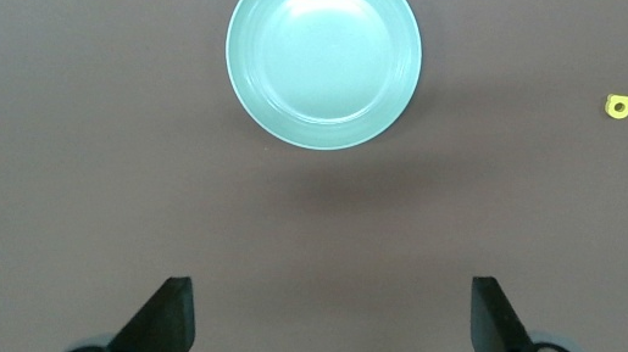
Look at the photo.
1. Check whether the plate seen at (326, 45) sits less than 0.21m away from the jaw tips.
No
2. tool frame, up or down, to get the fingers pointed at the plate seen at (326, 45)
Up
